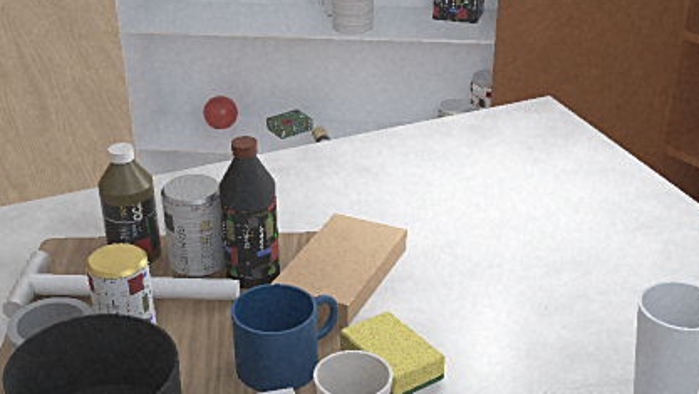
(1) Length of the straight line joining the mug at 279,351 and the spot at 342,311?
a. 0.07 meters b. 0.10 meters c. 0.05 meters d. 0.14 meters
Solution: d
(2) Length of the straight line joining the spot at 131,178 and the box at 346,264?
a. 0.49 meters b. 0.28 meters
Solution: b
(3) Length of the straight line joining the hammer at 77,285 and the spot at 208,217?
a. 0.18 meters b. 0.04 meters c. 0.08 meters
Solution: a
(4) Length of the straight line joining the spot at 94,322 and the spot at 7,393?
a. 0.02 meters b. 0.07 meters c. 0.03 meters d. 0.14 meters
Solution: d
